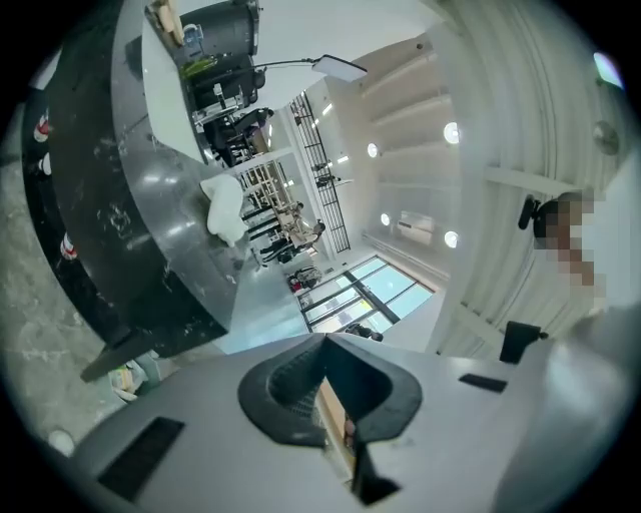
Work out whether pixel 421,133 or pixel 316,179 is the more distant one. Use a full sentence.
Of pixel 421,133 and pixel 316,179, the one sitting further away is pixel 316,179.
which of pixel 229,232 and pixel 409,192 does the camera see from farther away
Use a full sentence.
Between pixel 229,232 and pixel 409,192, the greater distance from the camera belongs to pixel 409,192.
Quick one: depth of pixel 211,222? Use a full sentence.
Pixel 211,222 has a depth from the camera of 0.27 m.
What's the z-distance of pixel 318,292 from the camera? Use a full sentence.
Pixel 318,292 lies at roughly 6.63 m from the camera.
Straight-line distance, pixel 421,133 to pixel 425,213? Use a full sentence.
distance from pixel 421,133 to pixel 425,213 is roughly 3.12 m
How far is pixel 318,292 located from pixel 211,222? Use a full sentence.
As the crow flies, pixel 318,292 to pixel 211,222 is 6.57 m.
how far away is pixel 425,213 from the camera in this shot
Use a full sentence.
From the viewpoint of this photo, pixel 425,213 is 5.43 m away.
